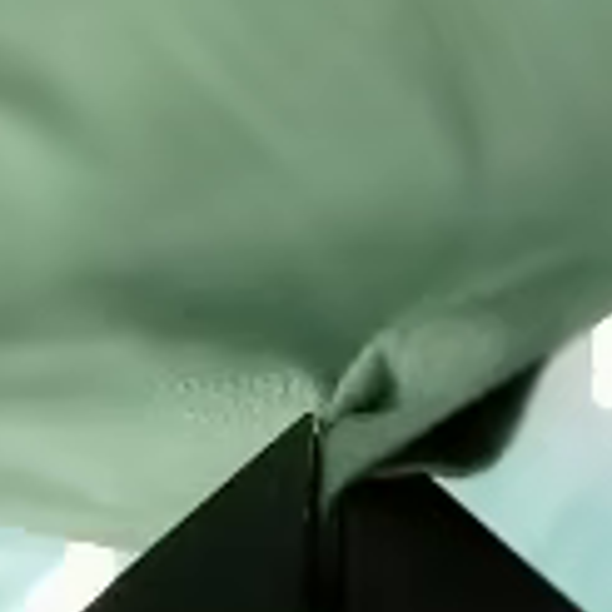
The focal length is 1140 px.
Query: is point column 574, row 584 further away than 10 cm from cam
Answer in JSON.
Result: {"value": true}
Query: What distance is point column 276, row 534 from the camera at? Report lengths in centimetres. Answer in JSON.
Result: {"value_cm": 12.4}
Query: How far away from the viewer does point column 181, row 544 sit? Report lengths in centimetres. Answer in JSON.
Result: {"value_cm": 12.3}
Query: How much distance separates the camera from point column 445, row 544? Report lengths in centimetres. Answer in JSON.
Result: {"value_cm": 12.2}
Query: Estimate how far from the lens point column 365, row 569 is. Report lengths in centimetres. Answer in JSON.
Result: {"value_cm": 11.8}
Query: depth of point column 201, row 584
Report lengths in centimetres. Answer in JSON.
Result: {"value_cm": 11.3}
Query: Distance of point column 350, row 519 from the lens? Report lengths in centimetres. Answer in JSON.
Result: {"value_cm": 13.1}
